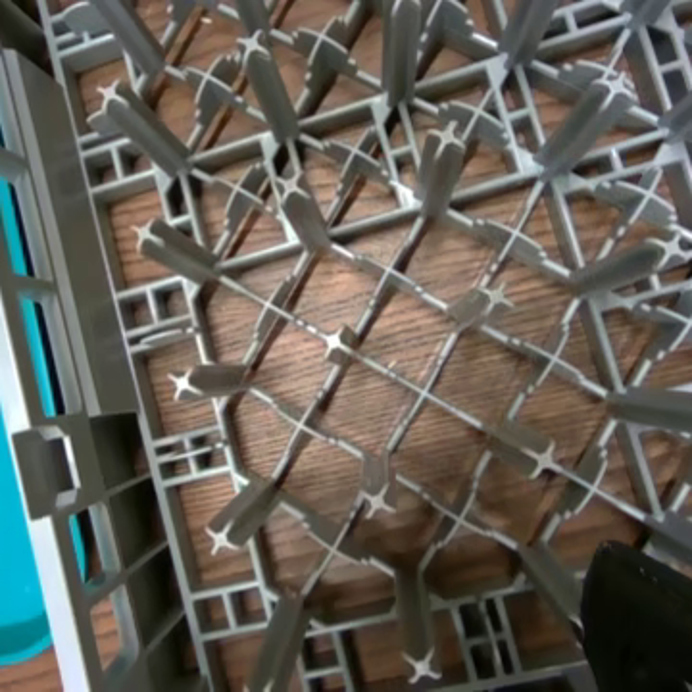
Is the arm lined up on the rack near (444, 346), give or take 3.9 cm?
Nope
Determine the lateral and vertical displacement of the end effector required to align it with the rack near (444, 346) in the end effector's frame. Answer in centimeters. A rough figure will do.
7 cm right and 4 cm down
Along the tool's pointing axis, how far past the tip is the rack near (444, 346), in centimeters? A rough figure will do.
About 18 cm
